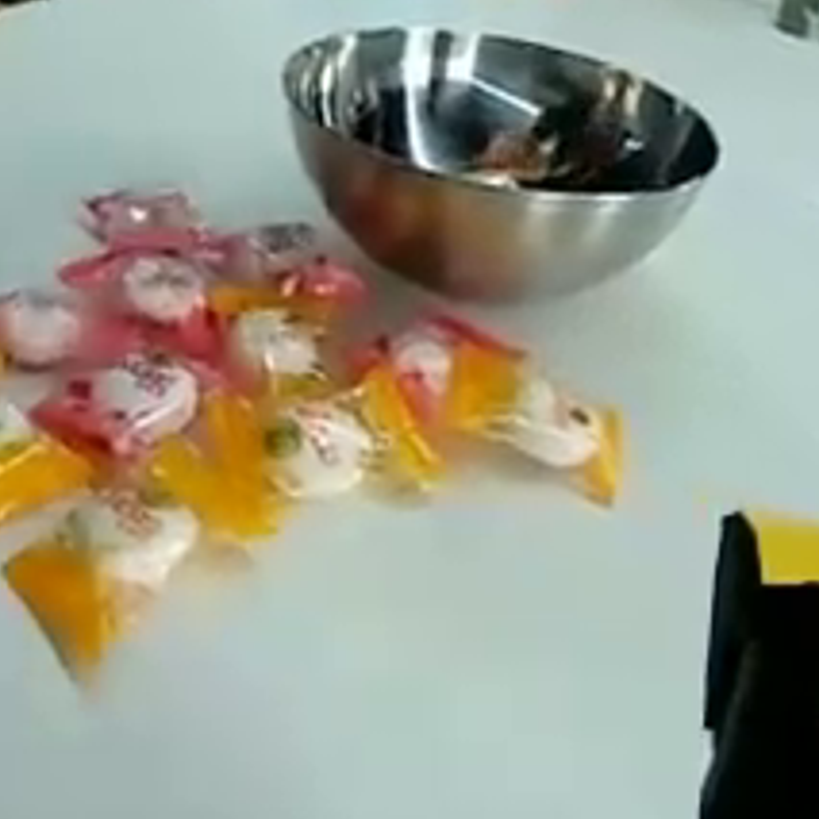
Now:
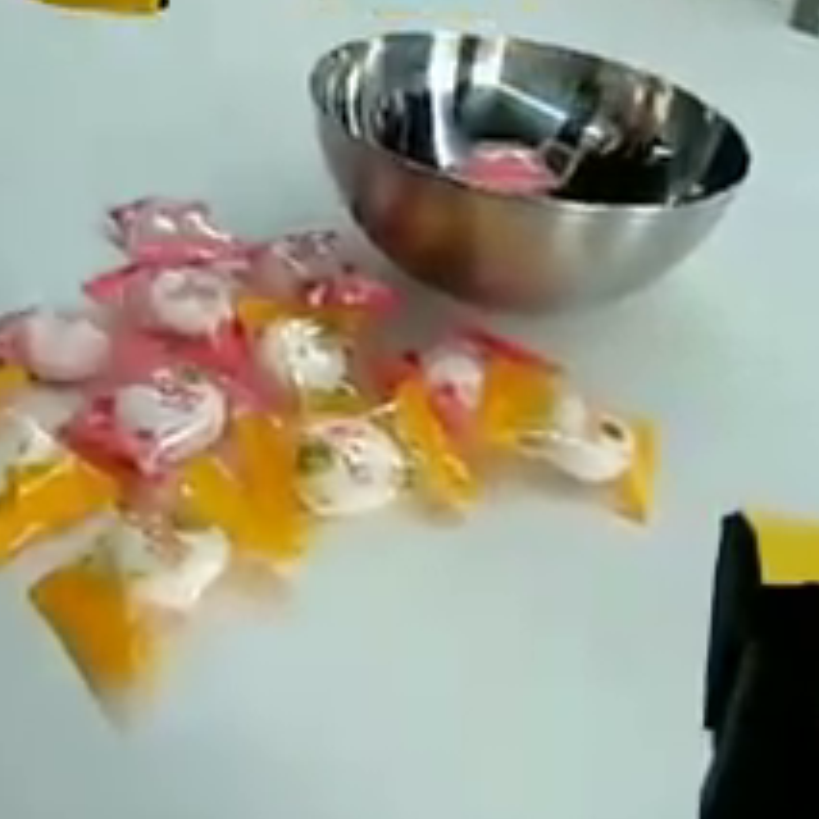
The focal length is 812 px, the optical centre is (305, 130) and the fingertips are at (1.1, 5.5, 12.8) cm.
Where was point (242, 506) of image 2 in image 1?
[211, 485]
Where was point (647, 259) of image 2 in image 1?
[615, 249]
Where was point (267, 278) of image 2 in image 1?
[240, 268]
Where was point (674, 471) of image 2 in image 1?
[643, 456]
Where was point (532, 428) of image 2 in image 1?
[499, 413]
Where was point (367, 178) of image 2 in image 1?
[340, 170]
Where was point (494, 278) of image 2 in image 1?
[464, 269]
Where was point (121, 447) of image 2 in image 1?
[94, 428]
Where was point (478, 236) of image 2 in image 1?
[450, 226]
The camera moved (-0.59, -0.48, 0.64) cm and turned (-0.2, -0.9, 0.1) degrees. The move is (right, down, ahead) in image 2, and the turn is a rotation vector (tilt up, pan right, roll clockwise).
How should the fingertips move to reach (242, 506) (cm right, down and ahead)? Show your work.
In image 1: (211, 485)
Lens distortion: too large to triangulate
Depth ≈ 22.7 cm
Right of the camera ≈ -1.9 cm
Down from the camera ≈ 11.4 cm
From the fingertips = (right, down, depth) - fingertips = (-1.9, 11.4, 22.7) - (1.1, 5.5, 12.8) = (-3.0, 5.9, 9.9) cm
Between the fingers? no
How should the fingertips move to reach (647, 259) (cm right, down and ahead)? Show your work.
In image 1: (615, 249)
Lens distortion: too large to triangulate
Depth ≈ 28.1 cm
Right of the camera ≈ 12.7 cm
Down from the camera ≈ 4.8 cm
From the fingertips = (right, down, depth) - fingertips = (12.7, 4.8, 28.1) - (1.1, 5.5, 12.8) = (11.6, -0.7, 15.3) cm
Between the fingers? no
